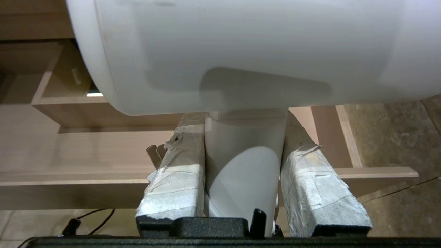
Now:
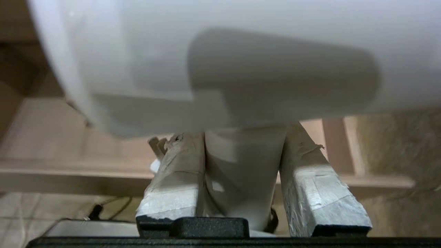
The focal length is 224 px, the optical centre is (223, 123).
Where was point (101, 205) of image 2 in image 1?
[78, 219]
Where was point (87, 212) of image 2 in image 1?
[64, 227]
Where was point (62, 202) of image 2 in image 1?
[37, 218]
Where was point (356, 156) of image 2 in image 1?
[350, 151]
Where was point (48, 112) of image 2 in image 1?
[17, 119]
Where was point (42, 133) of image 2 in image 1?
[10, 142]
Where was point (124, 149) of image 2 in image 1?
[103, 155]
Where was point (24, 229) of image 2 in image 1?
out of view
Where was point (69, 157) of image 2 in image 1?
[41, 167]
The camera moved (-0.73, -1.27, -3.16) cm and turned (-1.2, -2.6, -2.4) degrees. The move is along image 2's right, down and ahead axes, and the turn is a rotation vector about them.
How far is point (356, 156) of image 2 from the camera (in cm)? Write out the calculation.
Match in image 1: (350, 151)
Lens distortion: small
With the camera's turn undone = (350, 151) rotated by (1.2, 2.6, 2.4) degrees = (362, 153)
Shift in x = 362 - 356 = 6 px, too small to triangulate
Depth ≈ 46.5 cm
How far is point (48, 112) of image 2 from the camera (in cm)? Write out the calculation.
Match in image 1: (17, 119)
Lens distortion: small
With the camera's turn undone = (17, 119) rotated by (1.2, 2.6, 2.4) degrees = (35, 106)
Shift in x = 35 - 48 = -13 px
Pixels from centre = 35 - 223 = -188 px
Depth = (focal length × move right - pixels from centre × move ahead) / shift = (224 × (-0.73) - (-188) × (-3.16)) / (-13) = (-163.52 - 594.08) / (-13) = -757.6 / (-13) = 58.3 cm
